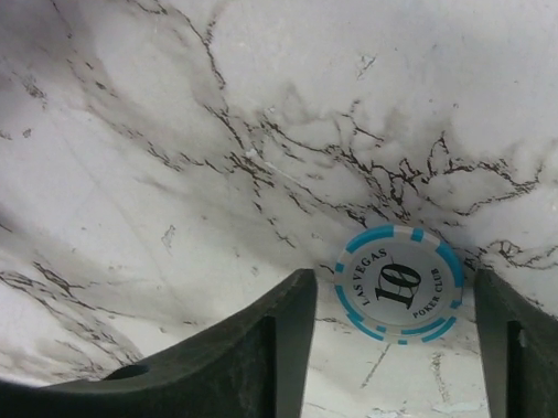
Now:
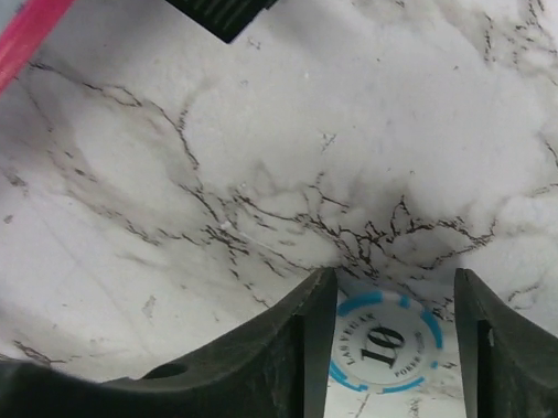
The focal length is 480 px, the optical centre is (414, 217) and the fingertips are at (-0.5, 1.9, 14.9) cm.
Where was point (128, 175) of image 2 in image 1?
[151, 92]
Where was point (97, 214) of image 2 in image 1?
[118, 133]
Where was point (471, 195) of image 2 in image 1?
[518, 136]
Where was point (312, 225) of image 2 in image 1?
[343, 159]
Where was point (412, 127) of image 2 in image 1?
[460, 53]
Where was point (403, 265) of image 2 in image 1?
[437, 208]
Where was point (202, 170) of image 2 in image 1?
[228, 90]
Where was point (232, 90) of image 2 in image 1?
[264, 1]
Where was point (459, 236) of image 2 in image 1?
[500, 181]
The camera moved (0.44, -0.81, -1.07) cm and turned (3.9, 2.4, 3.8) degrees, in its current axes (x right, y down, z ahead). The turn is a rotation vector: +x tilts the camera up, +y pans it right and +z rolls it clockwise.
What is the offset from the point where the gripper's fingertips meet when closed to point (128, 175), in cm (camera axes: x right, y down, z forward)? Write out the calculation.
In image 1: (151, 92)
Lens distortion: small
Corrected for the turn = (151, 92) rotated by (-3.9, -2.4, -3.8) degrees = (121, 142)
Shift in y = 142 - 175 = -33 px
Pixels from centre = 142 - 217 = -75 px
Depth = (focal length * move down - pixels from centre * move ahead) / shift = (480 * (-0.81) - (-75) * (-1.07)) / (-33) = (-388.8 - 80.25) / (-33) = -469.05 / (-33) = 14.2 cm
Right of the camera = (x - centre x) * depth / focal length = (128 - 414) * 14.2 / 480 = -8.5 cm
Down from the camera = (y - centre y) * depth / focal length = (175 - 217) * 14.2 / 480 = -1.2 cm
From the fingertips = (right, down, depth) - fingertips = (-8.5, -1.2, 14.2) - (-0.5, 1.9, 14.9) = (-8.0, -3.1, -0.7) cm
Between the fingers? no
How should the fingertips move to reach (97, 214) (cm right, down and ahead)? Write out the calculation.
In image 1: (118, 133)
Lens distortion: small
Corrected for the turn = (118, 133) rotated by (-3.9, -2.4, -3.8) degrees = (88, 185)
Shift in y = 185 - 214 = -29 px
Pixels from centre = 185 - 217 = -32 px
Depth = (focal length * move down - pixels from centre * move ahead) / shift = (480 * (-0.81) - (-32) * (-1.07)) / (-29) = (-388.8 - 34.24) / (-29) = -423.04 / (-29) = 14.6 cm
Right of the camera = (x - centre x) * depth / focal length = (97 - 414) * 14.6 / 480 = -9.6 cm
Down from the camera = (y - centre y) * depth / focal length = (214 - 217) * 14.6 / 480 = -0.1 cm
From the fingertips = (right, down, depth) - fingertips = (-9.6, -0.1, 14.6) - (-0.5, 1.9, 14.9) = (-9.1, -2.0, -0.3) cm
Between the fingers? no
